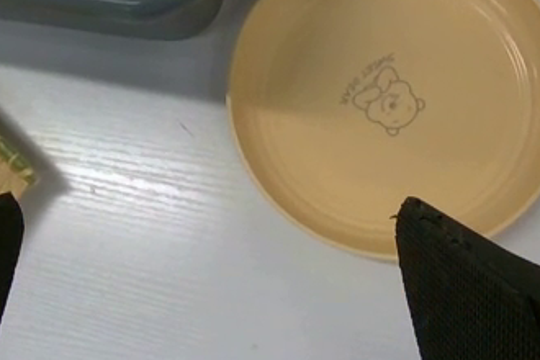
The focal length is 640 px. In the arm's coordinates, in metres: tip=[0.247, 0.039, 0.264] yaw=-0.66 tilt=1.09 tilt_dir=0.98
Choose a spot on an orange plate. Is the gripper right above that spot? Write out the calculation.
Orange plate: at (401, 71)
Going straight down, the gripper lands at: (282, 246)
Error right in the picture ≈ 0.076 m
Error up in the picture ≈ 0.106 m
Picture right, in the arm's axes = (cos(yaw), sin(yaw)) = (cos(-0.66), sin(-0.66)) = (0.790, -0.613)
Picture up, in the arm's axes = (-sin(yaw), cos(yaw)) = (0.613, 0.790)
Move = error right × picture right + error up × picture up = 0.076 × (0.790, -0.613) + 0.106 × (0.613, 0.790) = (0.125, 0.037) m
Goal = tip + move = (0.247, 0.039) + (0.125, 0.037) = (0.372, 0.076) m
Distance to move = √(0.125² + 0.037²) = 0.130 m
Lined up (within 0.02 m)? 0.130 ≥ 0.02, so no
